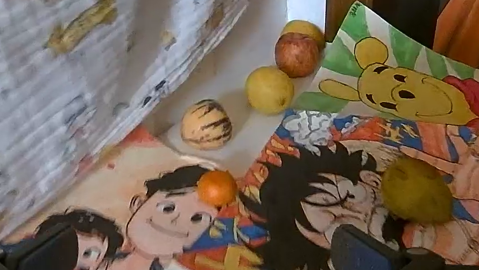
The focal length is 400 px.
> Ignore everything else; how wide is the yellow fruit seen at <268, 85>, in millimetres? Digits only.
58
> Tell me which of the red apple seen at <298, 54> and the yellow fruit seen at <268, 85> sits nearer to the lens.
yellow fruit
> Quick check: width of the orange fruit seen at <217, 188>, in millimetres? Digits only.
35
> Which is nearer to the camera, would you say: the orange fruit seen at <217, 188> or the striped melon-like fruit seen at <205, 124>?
orange fruit
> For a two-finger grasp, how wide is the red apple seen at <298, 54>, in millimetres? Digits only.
65
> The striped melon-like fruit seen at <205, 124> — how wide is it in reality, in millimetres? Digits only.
52
